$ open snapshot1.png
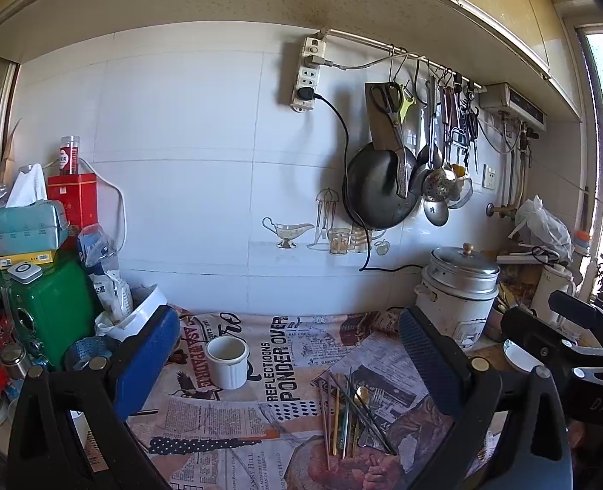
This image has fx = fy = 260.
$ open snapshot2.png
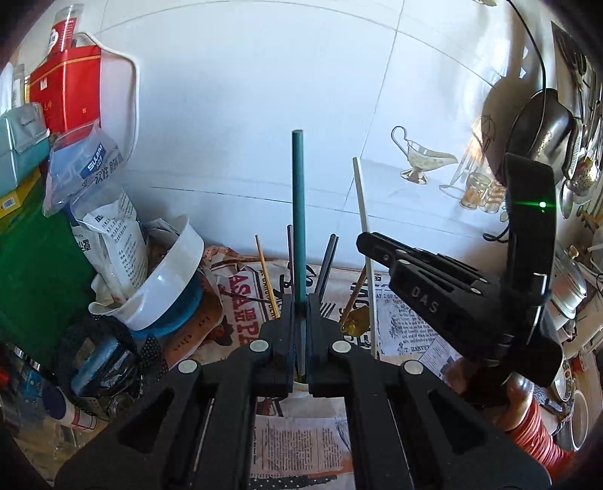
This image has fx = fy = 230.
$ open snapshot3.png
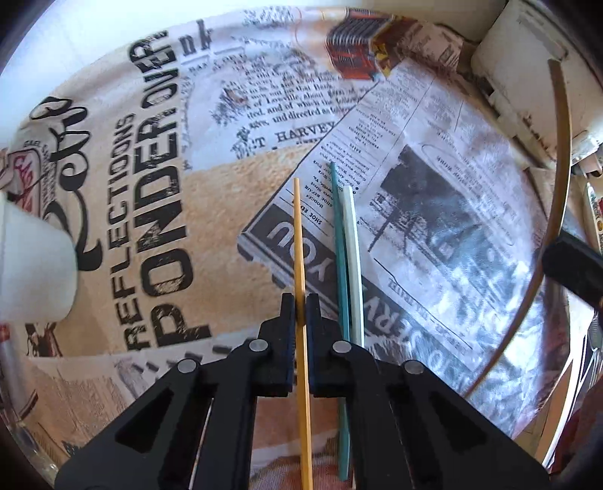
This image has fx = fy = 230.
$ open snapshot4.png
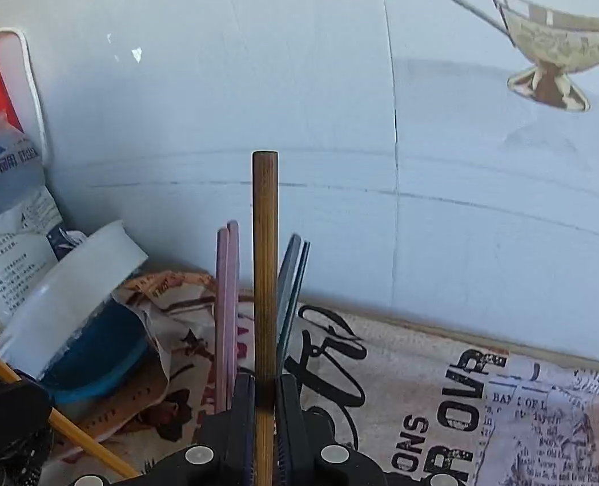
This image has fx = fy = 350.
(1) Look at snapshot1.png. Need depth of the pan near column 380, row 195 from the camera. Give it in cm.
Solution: 61.6
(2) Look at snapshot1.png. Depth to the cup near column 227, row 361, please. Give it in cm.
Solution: 46.4
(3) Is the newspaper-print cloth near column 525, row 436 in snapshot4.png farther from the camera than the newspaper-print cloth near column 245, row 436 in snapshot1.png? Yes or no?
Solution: No.
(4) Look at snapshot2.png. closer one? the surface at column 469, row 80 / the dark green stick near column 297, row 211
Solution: dark green stick near column 297, row 211
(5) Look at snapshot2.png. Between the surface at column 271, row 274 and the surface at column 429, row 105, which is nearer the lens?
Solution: surface at column 429, row 105
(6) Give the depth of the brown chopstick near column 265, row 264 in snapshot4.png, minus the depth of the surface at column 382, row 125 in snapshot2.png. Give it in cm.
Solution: -17.3
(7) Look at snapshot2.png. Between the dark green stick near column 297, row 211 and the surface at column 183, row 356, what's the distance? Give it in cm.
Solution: 29.1
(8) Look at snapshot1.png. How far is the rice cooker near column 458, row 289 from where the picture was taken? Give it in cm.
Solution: 58.9
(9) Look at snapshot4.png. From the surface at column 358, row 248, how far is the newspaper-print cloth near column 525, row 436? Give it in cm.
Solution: 23.2
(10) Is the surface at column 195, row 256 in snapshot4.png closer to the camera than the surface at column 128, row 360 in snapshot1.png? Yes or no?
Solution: No.
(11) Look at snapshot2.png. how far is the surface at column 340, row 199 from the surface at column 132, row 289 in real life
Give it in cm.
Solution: 32.3
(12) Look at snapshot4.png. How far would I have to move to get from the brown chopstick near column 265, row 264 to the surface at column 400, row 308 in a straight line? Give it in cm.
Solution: 22.7
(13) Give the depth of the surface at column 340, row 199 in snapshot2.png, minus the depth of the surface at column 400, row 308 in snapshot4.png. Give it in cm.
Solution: 5.7
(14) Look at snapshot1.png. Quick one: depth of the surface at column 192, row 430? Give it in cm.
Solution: 36.4
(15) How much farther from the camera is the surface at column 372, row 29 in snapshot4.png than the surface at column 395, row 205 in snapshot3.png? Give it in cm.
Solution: 2.8
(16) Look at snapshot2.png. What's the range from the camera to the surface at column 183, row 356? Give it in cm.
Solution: 27.7
